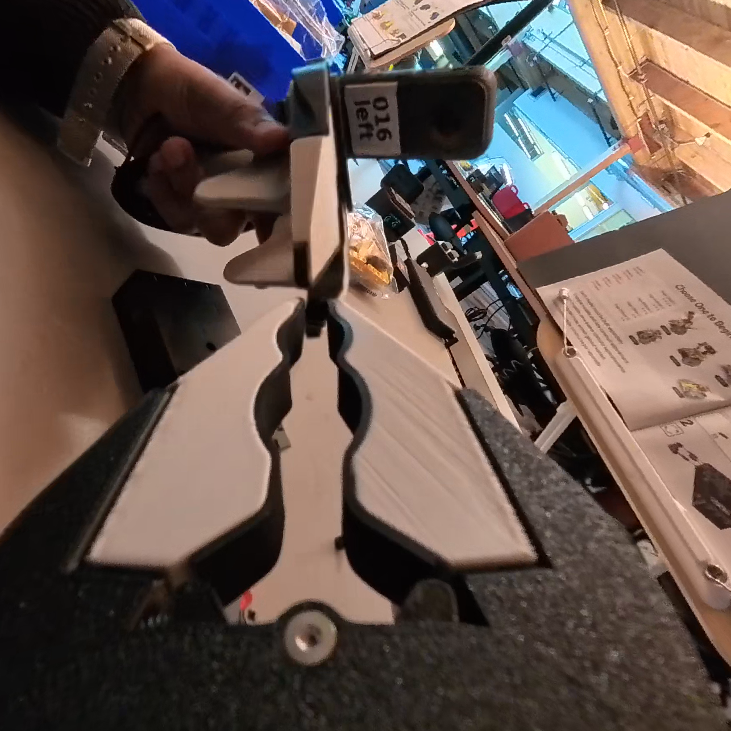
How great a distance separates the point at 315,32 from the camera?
60.1 cm

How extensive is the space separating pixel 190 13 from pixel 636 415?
522 millimetres

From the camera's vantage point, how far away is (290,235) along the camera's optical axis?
0.22 metres

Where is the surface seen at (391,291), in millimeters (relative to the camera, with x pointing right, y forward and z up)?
(26, 533, 88)

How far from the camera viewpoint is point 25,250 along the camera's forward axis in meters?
0.20

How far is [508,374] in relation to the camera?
210.0 cm

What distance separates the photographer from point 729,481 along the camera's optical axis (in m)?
0.35

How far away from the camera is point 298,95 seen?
0.19m

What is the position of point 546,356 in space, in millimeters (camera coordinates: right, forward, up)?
(172, 464, 11)

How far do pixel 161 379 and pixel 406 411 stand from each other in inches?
5.97

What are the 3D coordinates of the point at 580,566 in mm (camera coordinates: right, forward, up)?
(29, 68, -28)

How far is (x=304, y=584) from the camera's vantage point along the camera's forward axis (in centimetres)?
22.9

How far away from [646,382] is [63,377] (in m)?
0.42

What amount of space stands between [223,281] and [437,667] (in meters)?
0.30

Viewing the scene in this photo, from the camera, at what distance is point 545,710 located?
0.05m

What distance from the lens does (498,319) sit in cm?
279.3
